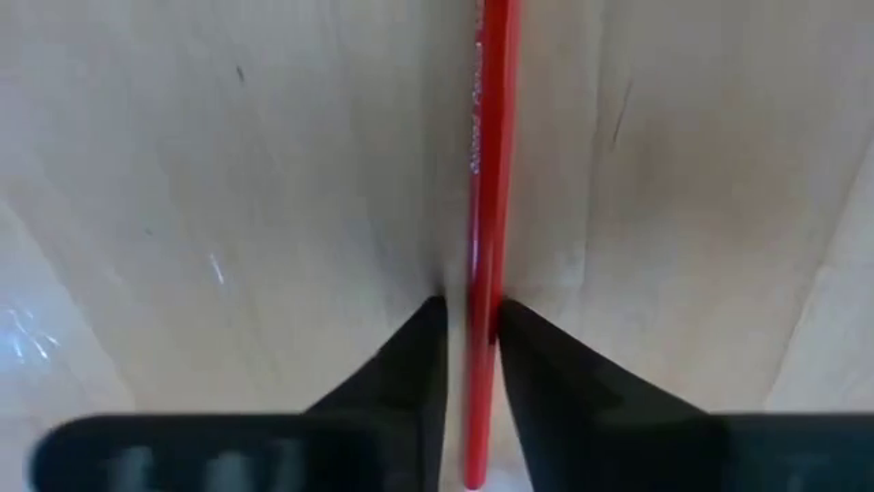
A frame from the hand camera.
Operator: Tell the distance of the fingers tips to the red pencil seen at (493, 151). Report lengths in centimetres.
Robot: 4.6 centimetres
